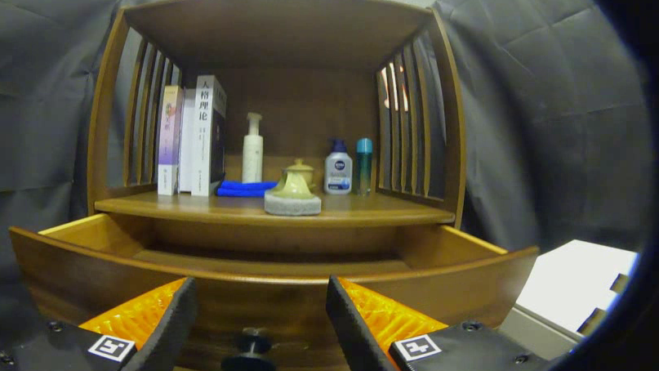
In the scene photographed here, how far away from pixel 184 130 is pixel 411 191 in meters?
0.47

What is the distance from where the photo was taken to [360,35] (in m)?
0.46

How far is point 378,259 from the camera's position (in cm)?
47.9

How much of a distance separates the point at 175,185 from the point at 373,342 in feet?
1.59

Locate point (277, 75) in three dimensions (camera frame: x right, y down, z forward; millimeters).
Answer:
(-126, -334, 645)

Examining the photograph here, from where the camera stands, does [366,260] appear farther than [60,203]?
No

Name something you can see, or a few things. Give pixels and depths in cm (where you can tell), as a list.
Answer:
- desk [375, 209]
- drawer [269, 280]: 16.2 cm
- small teapot [293, 187]: 34.3 cm
- blue cloth [243, 187]: 49.1 cm

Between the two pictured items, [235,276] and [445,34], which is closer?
[235,276]

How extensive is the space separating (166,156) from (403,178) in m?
0.48

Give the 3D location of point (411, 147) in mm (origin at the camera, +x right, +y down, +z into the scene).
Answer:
(165, -83, 511)

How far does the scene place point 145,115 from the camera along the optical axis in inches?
16.39

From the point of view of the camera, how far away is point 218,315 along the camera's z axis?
0.16 metres

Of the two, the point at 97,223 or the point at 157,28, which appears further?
the point at 157,28

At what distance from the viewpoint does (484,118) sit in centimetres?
102.2

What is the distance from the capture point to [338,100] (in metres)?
0.68

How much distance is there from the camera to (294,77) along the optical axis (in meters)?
0.65

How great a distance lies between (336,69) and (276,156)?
12.41 inches

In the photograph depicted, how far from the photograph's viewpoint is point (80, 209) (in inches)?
25.10
